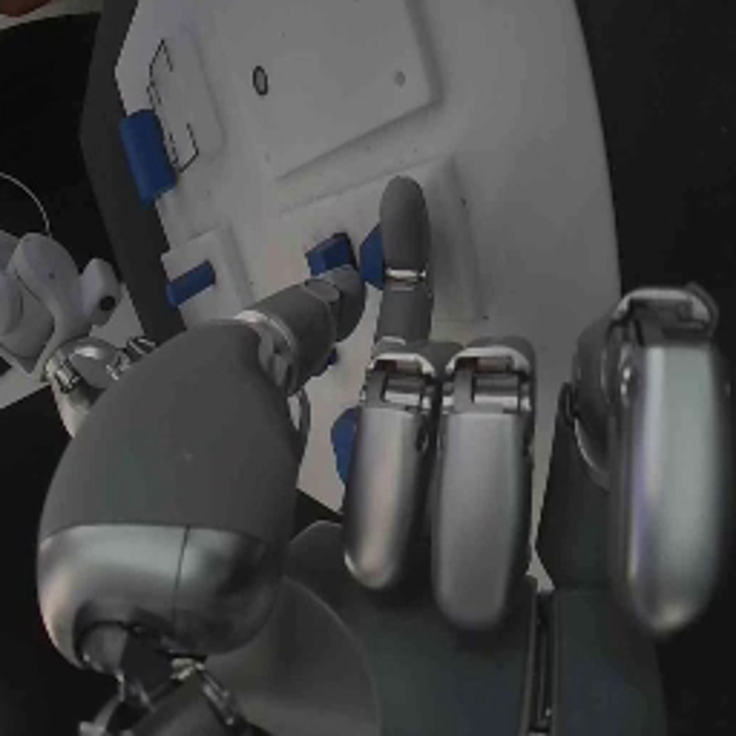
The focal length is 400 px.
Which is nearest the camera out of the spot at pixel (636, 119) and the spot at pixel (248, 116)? spot at pixel (636, 119)
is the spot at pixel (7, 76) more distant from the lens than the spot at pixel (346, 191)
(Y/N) Y
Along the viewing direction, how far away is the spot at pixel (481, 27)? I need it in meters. 0.099
